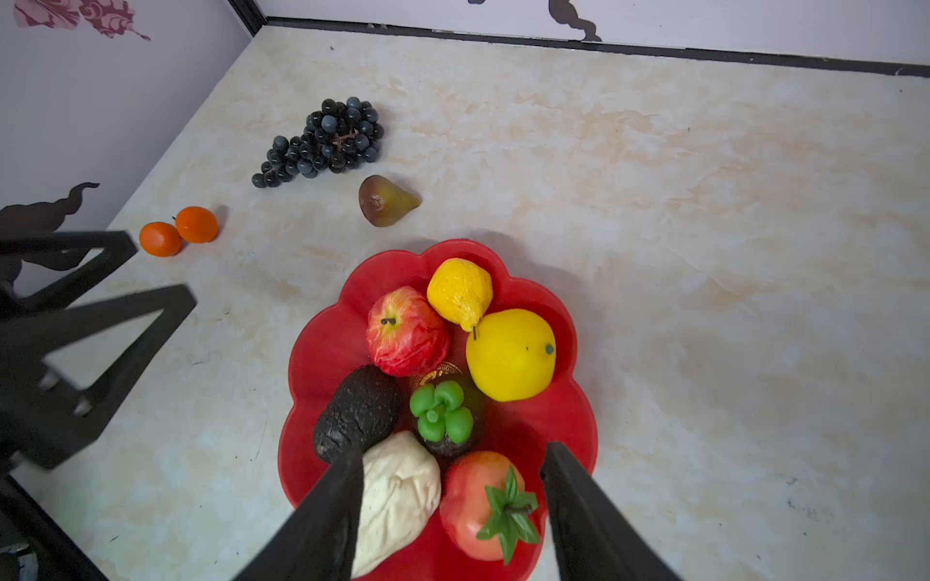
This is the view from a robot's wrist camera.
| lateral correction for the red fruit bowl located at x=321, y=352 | left |
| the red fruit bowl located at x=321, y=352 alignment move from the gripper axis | 12.5 cm left, 10.5 cm down |
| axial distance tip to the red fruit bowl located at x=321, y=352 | 18.1 cm |
